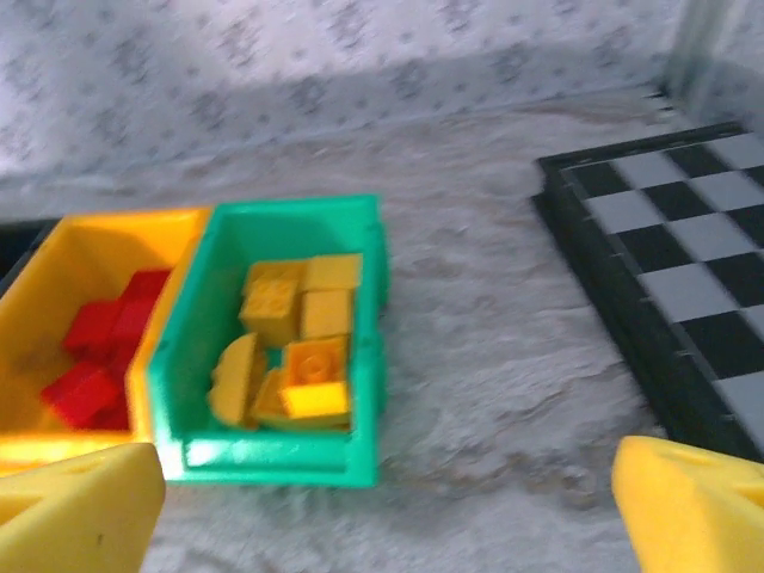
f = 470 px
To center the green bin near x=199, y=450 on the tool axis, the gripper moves 100 mm to the left and 116 mm down.
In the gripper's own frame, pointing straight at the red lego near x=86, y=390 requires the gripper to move down.
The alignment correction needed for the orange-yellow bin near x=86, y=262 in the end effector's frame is 228 mm to the left and 62 mm down.
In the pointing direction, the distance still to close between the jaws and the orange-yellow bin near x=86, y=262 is 261 mm.
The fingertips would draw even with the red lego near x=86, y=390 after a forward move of 151 mm.
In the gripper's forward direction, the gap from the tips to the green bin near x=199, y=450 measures 121 mm.
